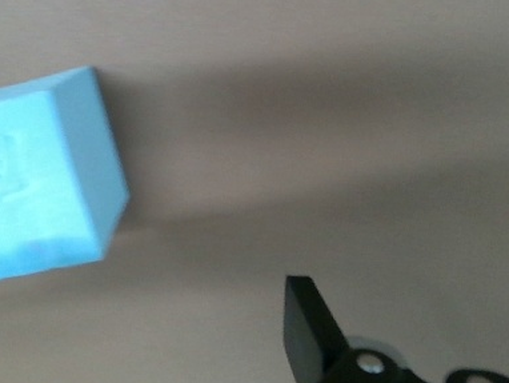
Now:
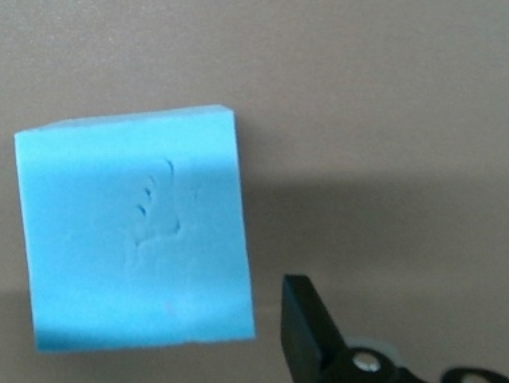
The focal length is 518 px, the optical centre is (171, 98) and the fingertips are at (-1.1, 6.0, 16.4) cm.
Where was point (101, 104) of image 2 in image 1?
out of view
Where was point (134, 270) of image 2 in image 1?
out of view
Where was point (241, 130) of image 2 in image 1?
[110, 82]
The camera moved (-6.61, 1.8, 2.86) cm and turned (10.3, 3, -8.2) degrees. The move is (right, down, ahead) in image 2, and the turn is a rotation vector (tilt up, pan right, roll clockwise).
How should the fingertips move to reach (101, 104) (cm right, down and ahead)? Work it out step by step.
Same point in image 1: out of view, so can't triangulate
Depth by eye: about 19.9 cm
Right of the camera = (x - centre x) * depth / focal length = (101 - 171) * 19.9 / 518 = -2.7 cm
Down from the camera = (y - centre y) * depth / focal length = (104 - 98) * 19.9 / 518 = 0.2 cm
Offset = (right, down, depth) - fingertips = (-2.7, 0.2, 19.9) - (-1.1, 6.0, 16.4) = (-1.6, -5.8, 3.5) cm
Between the fingers? no
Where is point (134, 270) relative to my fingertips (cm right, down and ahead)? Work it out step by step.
Same point in image 1: out of view, so can't triangulate
Depth by eye: about 13.7 cm
Right of the camera = (x - centre x) * depth / focal length = (134 - 171) * 13.7 / 518 = -1.0 cm
Down from the camera = (y - centre y) * depth / focal length = (270 - 98) * 13.7 / 518 = 4.5 cm
Offset = (right, down, depth) - fingertips = (-1.0, 4.5, 13.7) - (-1.1, 6.0, 16.4) = (0.1, -1.5, -2.7) cm
Between the fingers? maybe
